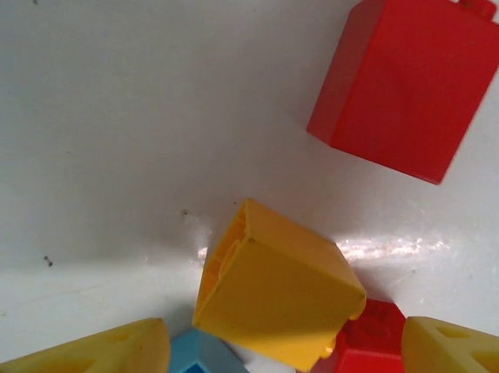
Question: Relative position in the image: is the tilted yellow brick at (275,291) right or left of the bigger red brick at (409,87)?
Answer: left

Question: In the image, is the small red brick at (362,369) up or down from the tilted yellow brick at (275,291)?
Answer: down

Question: For a robot that picked up the small red brick at (362,369), which way would it carry it to reach the tilted yellow brick at (275,291), left or right in the frame?
Answer: left

